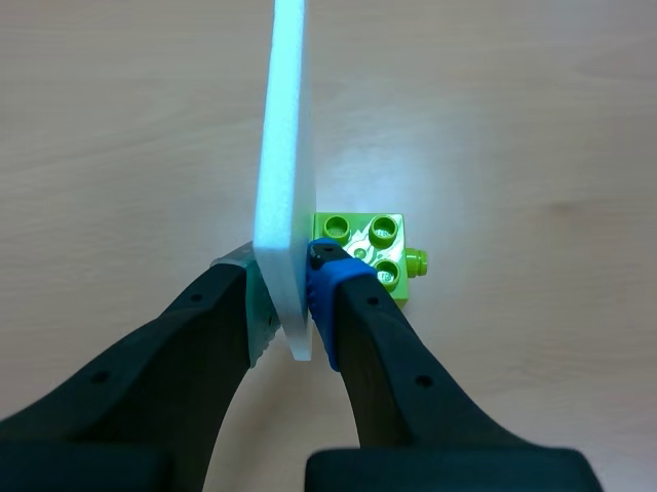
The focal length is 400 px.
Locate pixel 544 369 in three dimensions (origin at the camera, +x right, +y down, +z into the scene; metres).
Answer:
(0.088, 0.053, 0.167)

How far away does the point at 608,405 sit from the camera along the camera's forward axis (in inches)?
6.44

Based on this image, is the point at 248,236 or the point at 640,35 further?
the point at 640,35

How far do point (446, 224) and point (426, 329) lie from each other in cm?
5.1

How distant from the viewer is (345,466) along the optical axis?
0.04 metres

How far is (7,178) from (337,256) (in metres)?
0.17

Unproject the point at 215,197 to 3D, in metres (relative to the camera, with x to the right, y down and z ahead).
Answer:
(-0.055, -0.022, 0.186)

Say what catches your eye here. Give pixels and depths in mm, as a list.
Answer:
- white card (286, 153): 82 mm

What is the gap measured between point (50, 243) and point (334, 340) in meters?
0.14

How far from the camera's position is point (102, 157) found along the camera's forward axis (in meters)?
0.19

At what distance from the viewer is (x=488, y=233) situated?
189 mm

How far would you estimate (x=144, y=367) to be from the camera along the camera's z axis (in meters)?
0.07

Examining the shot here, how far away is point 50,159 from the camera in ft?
0.61

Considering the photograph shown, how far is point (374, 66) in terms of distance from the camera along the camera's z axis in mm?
222

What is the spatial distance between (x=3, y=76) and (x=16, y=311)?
0.13 m

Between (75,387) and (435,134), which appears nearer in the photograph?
(75,387)

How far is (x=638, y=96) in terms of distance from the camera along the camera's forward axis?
228 mm

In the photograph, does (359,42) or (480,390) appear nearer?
(480,390)
